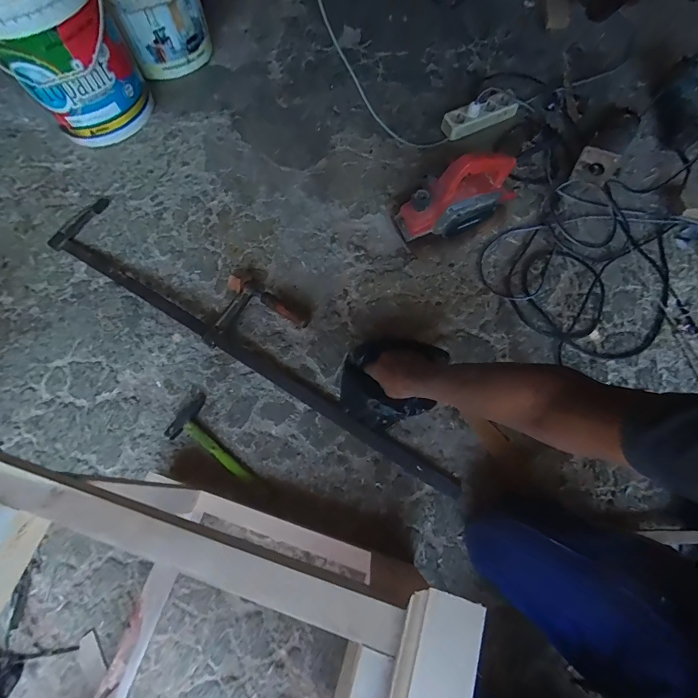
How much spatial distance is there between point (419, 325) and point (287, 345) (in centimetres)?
28.3

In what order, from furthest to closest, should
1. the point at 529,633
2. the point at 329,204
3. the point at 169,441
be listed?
the point at 329,204, the point at 169,441, the point at 529,633

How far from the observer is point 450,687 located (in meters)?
0.250

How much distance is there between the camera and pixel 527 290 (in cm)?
83.4

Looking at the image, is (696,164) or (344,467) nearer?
(344,467)

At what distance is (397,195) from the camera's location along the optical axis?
3.003ft

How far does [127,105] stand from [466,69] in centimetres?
94.7

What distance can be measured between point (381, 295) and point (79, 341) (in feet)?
2.209

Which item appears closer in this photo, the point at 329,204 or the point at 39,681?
the point at 39,681

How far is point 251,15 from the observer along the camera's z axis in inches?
48.58

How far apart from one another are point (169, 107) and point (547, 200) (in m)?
1.031

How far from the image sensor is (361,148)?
993 millimetres

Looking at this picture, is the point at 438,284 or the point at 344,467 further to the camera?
the point at 438,284

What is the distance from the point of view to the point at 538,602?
1.625 ft

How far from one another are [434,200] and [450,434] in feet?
1.581

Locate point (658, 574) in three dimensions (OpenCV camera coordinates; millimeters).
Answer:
(352, 257, 441)

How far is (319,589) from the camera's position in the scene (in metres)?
0.293

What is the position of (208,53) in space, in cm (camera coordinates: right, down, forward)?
(-41.9, -88.4, 115.9)

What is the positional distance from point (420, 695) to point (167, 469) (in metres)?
0.617

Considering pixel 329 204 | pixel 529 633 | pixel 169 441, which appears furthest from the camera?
pixel 329 204

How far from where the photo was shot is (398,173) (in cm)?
97.5

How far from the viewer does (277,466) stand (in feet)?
2.371

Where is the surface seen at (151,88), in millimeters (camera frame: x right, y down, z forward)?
(-554, -730, 1085)
